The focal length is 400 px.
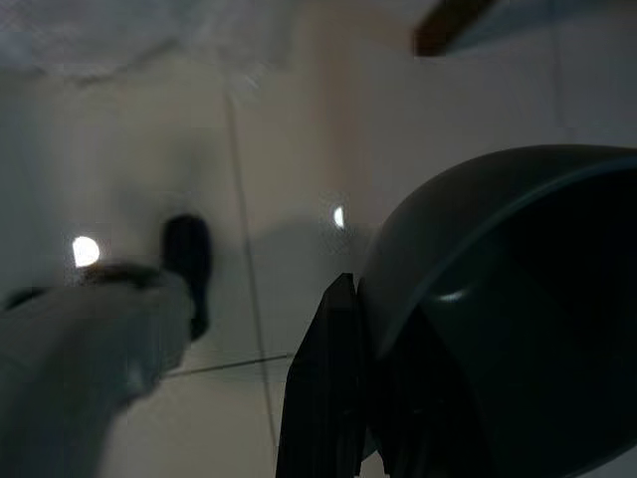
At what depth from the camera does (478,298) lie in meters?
0.148

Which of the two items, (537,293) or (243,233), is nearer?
(537,293)

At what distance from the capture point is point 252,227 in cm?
64.8

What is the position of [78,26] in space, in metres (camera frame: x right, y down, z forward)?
(-0.309, -0.268, 0.514)

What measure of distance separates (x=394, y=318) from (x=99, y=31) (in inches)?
24.37

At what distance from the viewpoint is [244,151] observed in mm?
639

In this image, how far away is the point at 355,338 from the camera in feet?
0.246

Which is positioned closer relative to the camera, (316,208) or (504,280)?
(504,280)

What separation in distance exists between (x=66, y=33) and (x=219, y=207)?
0.990 feet

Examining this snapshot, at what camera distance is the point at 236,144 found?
0.636 metres

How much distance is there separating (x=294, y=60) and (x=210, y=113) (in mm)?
154

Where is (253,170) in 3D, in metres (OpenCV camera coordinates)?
(-0.104, -0.102, 0.643)

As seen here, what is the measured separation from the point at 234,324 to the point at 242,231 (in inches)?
5.82

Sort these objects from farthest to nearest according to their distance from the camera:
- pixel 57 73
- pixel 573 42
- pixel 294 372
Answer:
pixel 573 42
pixel 57 73
pixel 294 372

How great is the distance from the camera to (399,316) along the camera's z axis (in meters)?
0.069

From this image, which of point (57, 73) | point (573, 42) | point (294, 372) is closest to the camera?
point (294, 372)

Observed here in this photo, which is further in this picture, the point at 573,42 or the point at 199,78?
the point at 573,42

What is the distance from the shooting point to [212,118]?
62.6 centimetres

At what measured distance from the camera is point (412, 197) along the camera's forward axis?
0.097 m

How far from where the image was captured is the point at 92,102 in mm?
585

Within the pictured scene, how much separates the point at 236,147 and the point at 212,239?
15.0 centimetres

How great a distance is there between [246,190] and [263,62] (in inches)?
7.76

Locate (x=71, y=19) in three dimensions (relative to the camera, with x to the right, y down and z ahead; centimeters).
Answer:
(-31.2, -27.1, 50.4)
